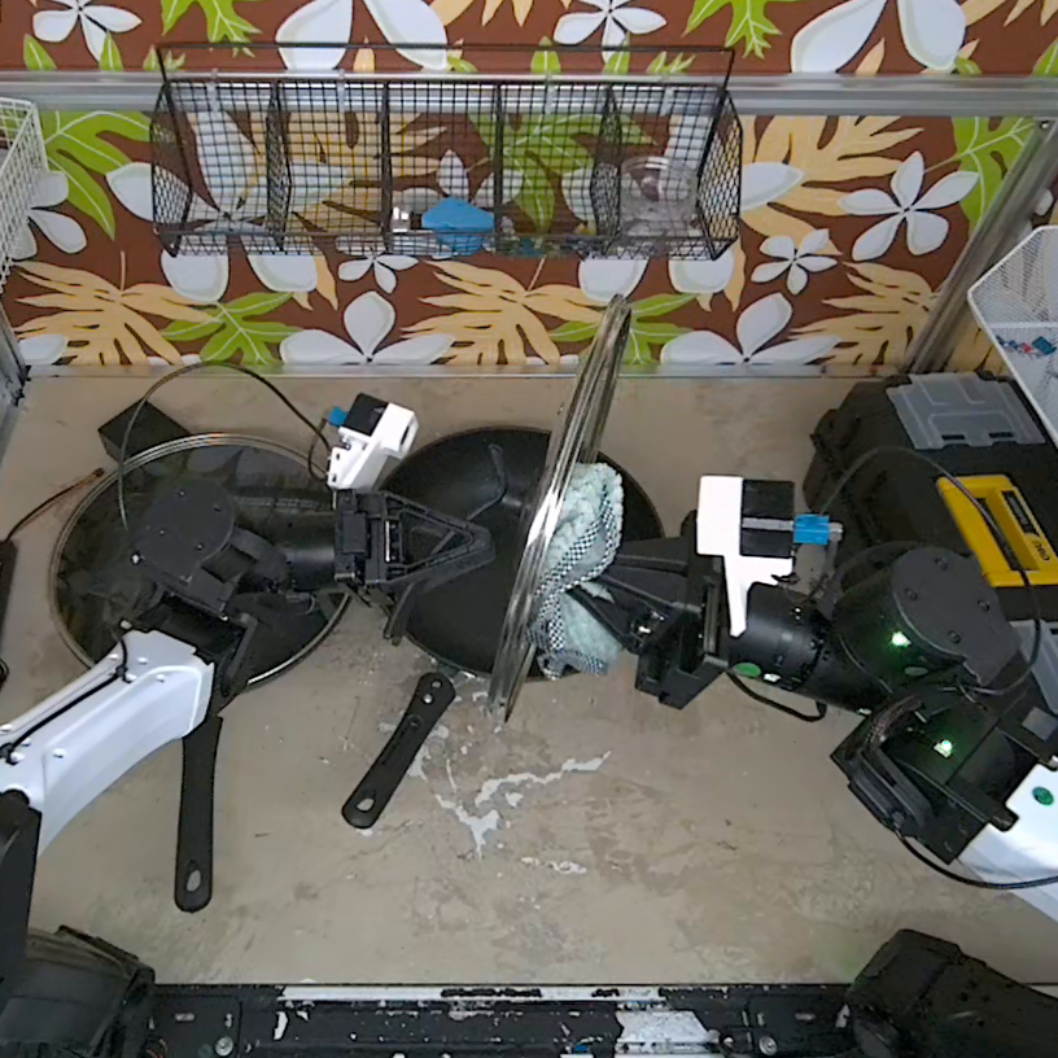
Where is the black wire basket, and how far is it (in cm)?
(396, 154), 99.2 cm
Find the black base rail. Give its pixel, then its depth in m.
(796, 1043), 0.757 m
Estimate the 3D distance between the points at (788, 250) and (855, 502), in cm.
33.6
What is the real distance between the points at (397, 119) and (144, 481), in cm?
53.5
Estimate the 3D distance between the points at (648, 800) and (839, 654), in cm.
43.0
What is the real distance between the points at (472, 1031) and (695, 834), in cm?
26.1
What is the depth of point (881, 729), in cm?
51.6
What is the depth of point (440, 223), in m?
0.97
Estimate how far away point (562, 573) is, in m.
0.52
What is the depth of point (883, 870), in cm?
84.9
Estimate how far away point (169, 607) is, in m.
0.66
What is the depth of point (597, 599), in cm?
55.7
